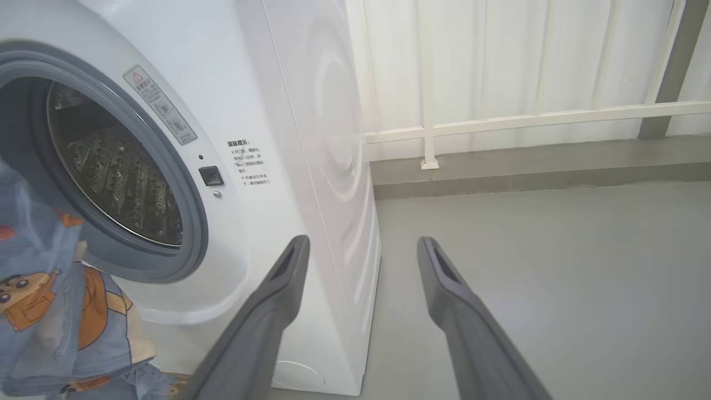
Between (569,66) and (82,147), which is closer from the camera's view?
(82,147)

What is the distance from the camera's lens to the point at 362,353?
0.525m

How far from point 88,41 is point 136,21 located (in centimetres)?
8.9

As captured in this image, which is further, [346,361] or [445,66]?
[445,66]

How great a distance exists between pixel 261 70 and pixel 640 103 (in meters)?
1.344

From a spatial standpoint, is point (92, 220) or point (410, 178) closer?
point (92, 220)

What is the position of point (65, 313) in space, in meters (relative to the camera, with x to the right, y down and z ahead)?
(-0.299, 0.094, 0.265)

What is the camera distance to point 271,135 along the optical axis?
243 mm

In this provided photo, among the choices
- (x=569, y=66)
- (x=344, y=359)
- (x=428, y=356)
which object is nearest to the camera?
(x=344, y=359)

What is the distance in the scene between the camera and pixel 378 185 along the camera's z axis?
1132 mm

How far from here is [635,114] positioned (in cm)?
93.4

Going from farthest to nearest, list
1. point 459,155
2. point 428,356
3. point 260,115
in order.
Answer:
point 459,155
point 428,356
point 260,115

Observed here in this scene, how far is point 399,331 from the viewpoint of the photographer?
24.03 inches

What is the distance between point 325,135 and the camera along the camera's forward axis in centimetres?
37.1

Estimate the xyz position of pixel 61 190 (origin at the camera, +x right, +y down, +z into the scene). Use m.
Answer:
(-0.509, -0.053, 0.448)

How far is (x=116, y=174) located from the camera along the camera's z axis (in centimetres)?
59.2

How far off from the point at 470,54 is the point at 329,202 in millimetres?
932

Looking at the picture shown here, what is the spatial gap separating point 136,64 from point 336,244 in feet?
0.954

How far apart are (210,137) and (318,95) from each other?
15.6cm

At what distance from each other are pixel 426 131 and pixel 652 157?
0.785 metres

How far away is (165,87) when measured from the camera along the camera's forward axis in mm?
253

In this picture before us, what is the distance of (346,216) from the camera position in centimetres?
46.0

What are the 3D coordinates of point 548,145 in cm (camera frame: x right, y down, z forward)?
(80.5, -32.2, 114.0)
